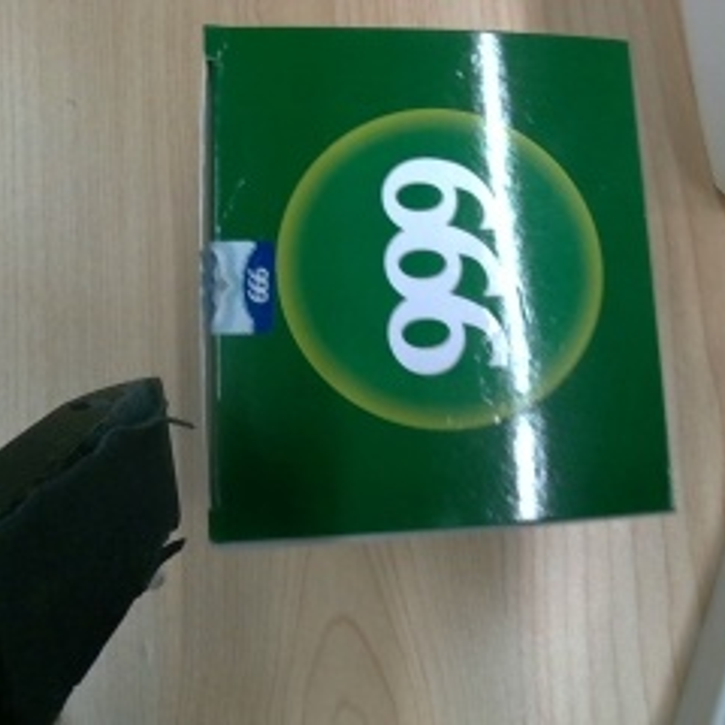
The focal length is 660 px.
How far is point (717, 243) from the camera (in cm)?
19.8
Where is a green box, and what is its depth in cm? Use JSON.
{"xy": [436, 370], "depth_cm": 10.6}
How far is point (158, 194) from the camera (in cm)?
17.9
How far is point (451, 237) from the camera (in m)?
0.109
